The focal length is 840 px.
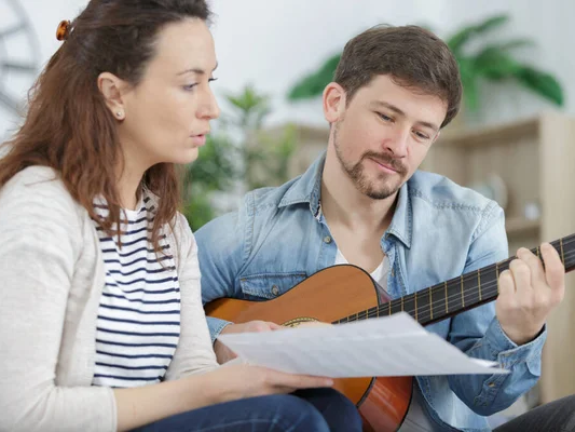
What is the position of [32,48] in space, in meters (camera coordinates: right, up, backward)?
(-1.11, 0.73, -3.66)

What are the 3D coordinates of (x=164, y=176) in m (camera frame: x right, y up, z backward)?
(-0.22, 0.07, -1.52)

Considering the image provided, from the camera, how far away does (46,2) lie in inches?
145

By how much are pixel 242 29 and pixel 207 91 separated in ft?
9.96

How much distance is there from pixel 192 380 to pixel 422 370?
33 centimetres

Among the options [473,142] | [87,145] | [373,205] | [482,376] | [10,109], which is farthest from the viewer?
[473,142]

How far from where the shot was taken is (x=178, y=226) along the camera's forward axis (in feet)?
5.09

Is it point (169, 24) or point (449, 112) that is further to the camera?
point (449, 112)

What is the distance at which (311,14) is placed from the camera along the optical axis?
458 centimetres

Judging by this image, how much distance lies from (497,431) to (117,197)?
908 millimetres

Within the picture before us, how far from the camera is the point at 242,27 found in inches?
170

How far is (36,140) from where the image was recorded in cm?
133

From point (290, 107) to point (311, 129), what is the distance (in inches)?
11.2

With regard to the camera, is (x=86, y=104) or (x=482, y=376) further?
(x=482, y=376)

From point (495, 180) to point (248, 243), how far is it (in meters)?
2.57

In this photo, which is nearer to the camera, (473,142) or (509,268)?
(509,268)

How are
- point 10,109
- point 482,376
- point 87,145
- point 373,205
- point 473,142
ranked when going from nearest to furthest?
point 87,145 → point 482,376 → point 373,205 → point 10,109 → point 473,142

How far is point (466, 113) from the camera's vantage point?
15.0 ft

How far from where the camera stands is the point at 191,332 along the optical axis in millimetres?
1481

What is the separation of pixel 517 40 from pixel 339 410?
3.46 m

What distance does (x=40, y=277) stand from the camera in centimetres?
115

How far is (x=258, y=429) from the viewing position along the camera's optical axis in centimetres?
111

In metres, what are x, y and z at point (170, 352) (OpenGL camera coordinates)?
(-0.20, -0.23, -1.42)
